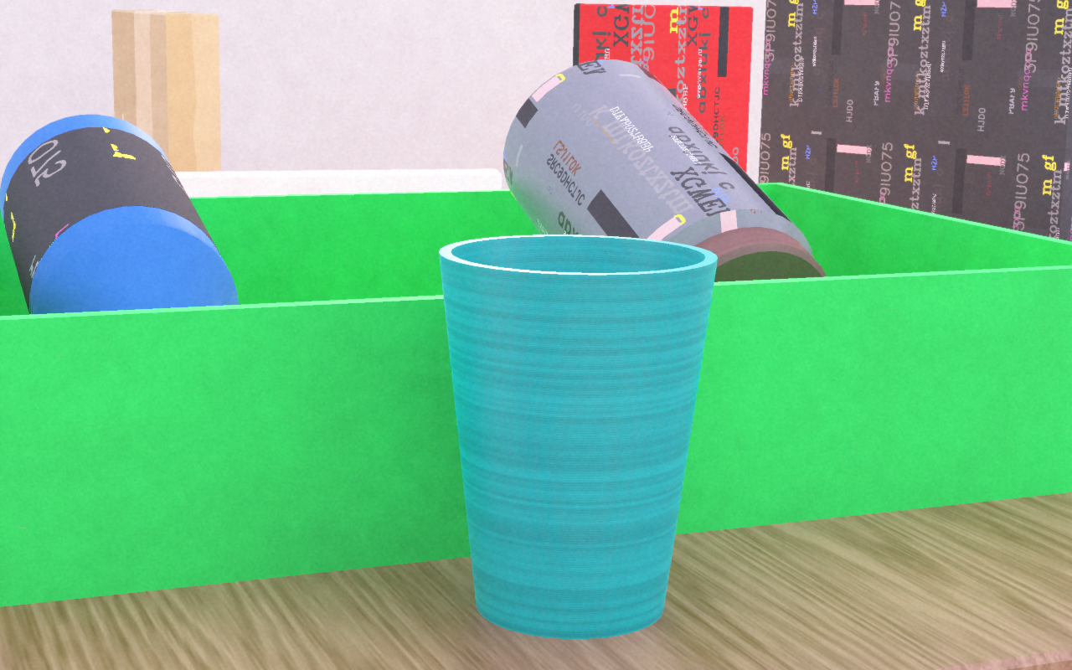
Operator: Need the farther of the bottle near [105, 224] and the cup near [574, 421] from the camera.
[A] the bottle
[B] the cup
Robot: [A]
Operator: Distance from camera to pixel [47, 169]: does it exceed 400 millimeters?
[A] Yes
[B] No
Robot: [A]
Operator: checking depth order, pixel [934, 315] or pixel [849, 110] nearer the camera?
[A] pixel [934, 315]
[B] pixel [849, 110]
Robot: [A]
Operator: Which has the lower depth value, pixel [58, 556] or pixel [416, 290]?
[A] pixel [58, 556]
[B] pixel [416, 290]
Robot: [A]
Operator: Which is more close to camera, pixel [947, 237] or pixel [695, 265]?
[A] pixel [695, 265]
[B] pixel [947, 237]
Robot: [A]
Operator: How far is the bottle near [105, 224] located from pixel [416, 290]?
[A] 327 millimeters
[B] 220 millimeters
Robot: [B]
